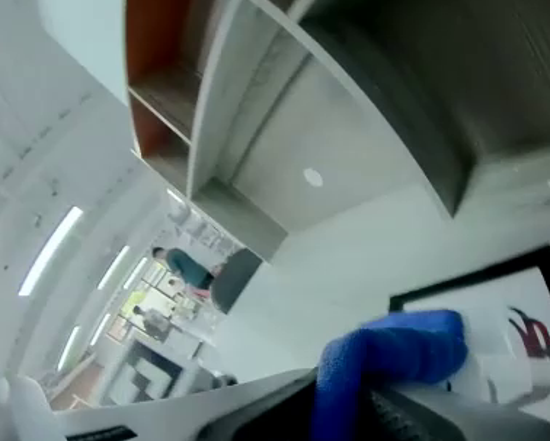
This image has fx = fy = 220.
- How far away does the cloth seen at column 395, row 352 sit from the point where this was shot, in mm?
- Roughly 77 millimeters.
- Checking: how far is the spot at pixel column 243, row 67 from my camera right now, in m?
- Roughly 0.318 meters.
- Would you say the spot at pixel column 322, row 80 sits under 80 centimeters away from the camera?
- Yes.
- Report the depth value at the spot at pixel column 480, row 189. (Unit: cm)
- Roughly 19.2 centimeters.
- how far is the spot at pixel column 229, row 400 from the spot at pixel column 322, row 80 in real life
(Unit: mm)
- Roughly 396 millimeters.
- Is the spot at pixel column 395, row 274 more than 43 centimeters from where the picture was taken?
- No.
